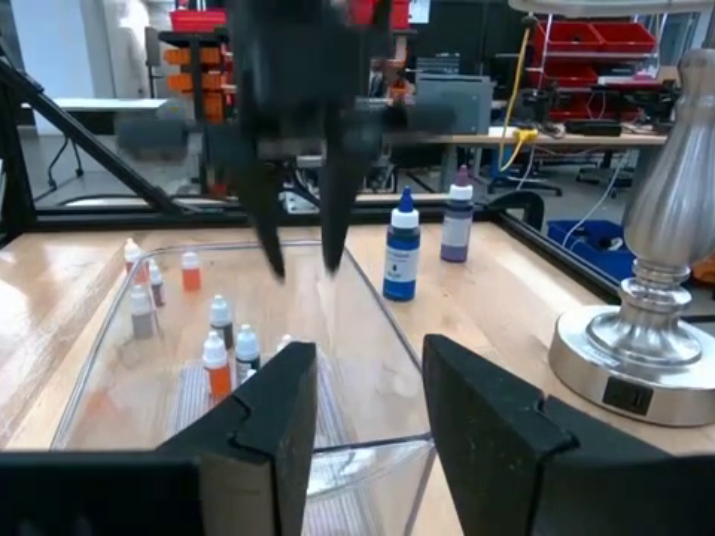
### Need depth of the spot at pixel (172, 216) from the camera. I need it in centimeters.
69.7 cm

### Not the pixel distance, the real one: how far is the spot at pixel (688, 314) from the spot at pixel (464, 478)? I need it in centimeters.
282.1 cm

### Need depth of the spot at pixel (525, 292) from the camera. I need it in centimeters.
54.6 cm

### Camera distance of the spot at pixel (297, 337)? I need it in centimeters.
43.5 cm

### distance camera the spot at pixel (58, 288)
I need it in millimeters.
503 mm

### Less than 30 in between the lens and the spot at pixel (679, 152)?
Yes

